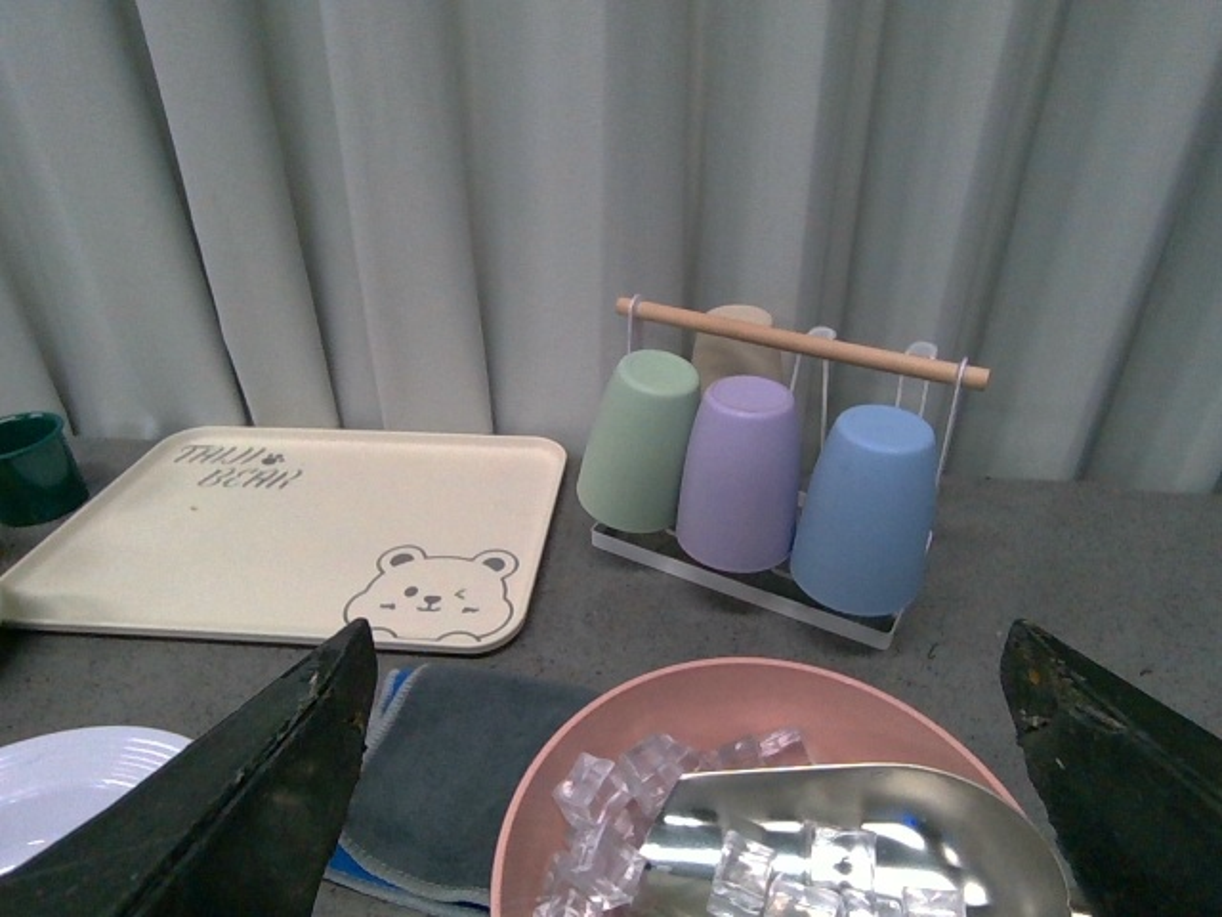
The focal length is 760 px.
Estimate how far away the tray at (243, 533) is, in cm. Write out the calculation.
True size: about 38.8 cm
Edge pixels: (57, 530), (540, 546)
Size in the image = sqrt((540 - 57)^2 + (546 - 530)^2) = 483 px
Distance from the camera = focal length * true size / size in the image = 760 * 38.8 / 483 = 61.1 cm
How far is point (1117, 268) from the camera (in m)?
0.587
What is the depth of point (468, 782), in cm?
39.0
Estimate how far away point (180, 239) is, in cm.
62.0
